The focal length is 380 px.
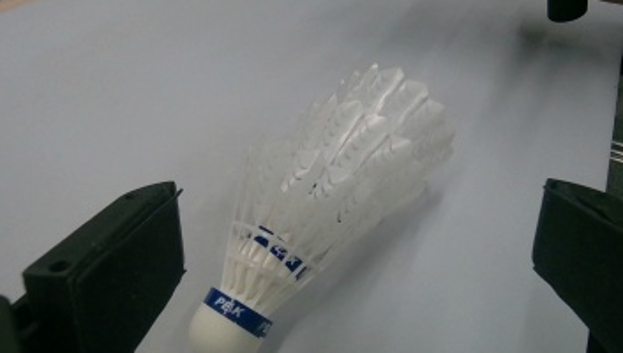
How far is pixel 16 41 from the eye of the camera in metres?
0.324

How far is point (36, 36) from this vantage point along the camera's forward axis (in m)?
0.329

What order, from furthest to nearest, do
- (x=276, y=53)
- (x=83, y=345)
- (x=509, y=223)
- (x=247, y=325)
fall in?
(x=276, y=53) > (x=509, y=223) > (x=247, y=325) > (x=83, y=345)

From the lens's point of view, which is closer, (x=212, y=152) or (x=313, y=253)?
(x=313, y=253)

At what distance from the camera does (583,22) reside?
31.1cm

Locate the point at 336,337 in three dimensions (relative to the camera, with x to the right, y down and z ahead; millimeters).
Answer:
(10, 63, 149)

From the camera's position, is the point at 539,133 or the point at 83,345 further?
the point at 539,133

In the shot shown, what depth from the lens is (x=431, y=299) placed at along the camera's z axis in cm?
15.8

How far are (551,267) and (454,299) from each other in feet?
0.254

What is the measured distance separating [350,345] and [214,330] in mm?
53

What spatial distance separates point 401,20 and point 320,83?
0.115 m

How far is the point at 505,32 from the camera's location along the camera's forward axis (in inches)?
12.00

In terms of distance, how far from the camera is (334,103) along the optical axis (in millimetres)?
150

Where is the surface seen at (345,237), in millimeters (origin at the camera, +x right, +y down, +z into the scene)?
(13, 23, 143)

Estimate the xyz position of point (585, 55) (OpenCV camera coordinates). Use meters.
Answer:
(0.202, -0.089, 0.276)

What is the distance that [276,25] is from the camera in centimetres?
32.7

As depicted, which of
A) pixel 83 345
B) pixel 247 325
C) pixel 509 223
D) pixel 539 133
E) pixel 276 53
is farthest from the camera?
pixel 276 53

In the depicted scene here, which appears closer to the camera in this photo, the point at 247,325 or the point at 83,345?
the point at 83,345

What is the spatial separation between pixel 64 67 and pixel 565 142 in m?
0.351

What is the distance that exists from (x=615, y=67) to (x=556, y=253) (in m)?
0.258

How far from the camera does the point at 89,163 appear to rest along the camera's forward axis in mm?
221

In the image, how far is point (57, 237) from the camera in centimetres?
18.7

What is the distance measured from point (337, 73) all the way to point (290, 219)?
0.556ft
